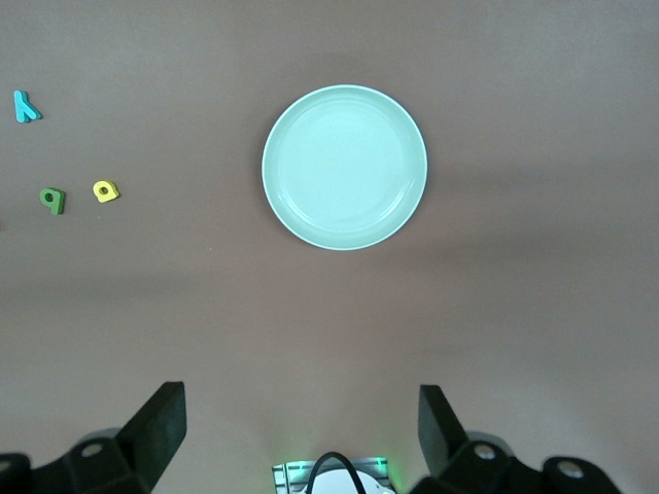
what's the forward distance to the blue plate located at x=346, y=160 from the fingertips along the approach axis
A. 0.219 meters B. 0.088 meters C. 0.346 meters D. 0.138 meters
C. 0.346 meters
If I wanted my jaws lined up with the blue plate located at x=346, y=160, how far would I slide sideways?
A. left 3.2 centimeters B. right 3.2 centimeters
B. right 3.2 centimeters
